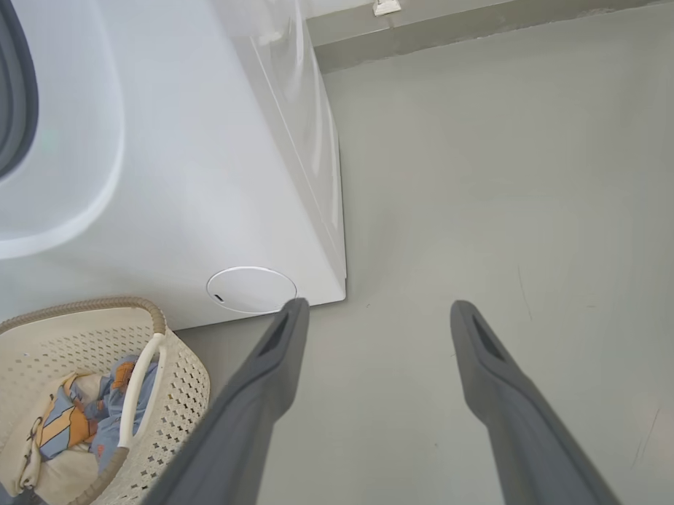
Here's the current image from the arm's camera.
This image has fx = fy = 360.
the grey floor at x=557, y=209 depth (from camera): 497 millimeters
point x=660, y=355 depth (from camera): 348 millimeters
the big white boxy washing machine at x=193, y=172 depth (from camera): 311 millimeters
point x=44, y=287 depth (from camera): 429 millimeters
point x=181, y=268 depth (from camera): 411 millimeters
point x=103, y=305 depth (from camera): 436 millimeters
